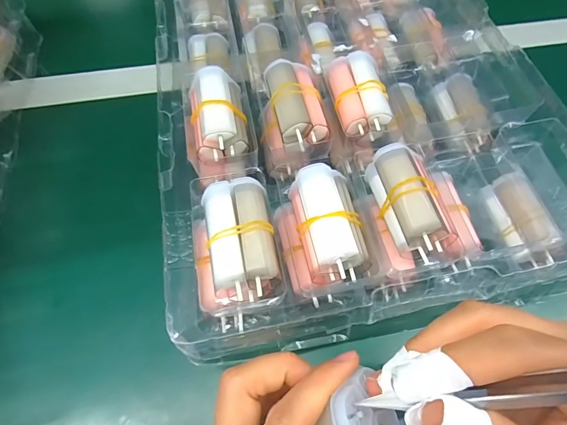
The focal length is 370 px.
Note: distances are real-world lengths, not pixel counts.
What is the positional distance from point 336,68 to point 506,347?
21.9cm

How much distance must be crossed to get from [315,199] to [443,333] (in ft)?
0.34

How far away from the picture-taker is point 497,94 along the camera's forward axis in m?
0.30

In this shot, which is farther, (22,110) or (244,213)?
(22,110)

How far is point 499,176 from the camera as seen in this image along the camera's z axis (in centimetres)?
26.8

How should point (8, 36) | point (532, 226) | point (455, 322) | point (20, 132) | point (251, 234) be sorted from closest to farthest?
point (455, 322), point (251, 234), point (532, 226), point (20, 132), point (8, 36)

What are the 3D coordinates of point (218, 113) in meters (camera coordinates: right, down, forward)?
(-0.043, -0.066, 0.249)

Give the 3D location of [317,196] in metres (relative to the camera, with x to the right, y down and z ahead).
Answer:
(0.021, -0.009, 0.219)

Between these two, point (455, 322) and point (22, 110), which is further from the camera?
point (22, 110)

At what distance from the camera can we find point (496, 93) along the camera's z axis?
29.8 cm

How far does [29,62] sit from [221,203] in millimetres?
311

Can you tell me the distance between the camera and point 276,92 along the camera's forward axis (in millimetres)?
259

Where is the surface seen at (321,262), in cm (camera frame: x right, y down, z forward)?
(2.2, 2.8, 20.4)

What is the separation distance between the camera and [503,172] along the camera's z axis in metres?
0.27

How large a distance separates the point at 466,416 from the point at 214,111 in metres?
0.22

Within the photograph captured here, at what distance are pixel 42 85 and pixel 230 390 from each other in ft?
1.15

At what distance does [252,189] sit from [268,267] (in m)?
0.05

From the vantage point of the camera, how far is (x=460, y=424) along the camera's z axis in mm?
121

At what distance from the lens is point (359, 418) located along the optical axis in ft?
0.49

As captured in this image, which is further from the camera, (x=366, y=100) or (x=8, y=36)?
(x=8, y=36)

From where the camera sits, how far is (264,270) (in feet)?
0.64

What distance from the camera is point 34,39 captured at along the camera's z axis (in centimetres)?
39.5

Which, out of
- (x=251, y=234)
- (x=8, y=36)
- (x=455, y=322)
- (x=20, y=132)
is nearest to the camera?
(x=455, y=322)
